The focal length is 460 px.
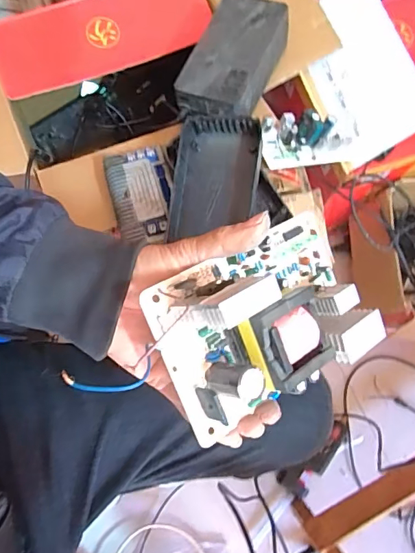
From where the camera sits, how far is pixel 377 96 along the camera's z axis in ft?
2.349

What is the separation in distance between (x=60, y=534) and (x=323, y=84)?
717 millimetres

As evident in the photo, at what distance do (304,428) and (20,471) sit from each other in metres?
0.273

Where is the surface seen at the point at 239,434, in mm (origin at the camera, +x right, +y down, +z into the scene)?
(20, 109, 309)

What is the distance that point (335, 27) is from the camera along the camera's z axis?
2.441ft

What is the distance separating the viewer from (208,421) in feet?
0.977

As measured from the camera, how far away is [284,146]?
0.692 meters

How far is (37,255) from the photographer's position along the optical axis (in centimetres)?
31.4

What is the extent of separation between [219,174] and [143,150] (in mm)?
115

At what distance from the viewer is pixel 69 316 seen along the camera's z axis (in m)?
0.323

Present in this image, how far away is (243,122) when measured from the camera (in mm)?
595

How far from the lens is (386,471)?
81.6cm

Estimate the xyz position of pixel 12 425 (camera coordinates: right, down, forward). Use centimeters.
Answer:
(-18.6, 14.3, 42.0)

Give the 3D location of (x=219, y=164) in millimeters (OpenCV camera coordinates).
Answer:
(14, -147, 631)

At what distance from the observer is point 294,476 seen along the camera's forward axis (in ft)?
2.709

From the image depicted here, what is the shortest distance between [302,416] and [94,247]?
26.1 cm

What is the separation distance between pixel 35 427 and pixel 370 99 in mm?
649

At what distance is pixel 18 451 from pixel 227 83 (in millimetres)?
537
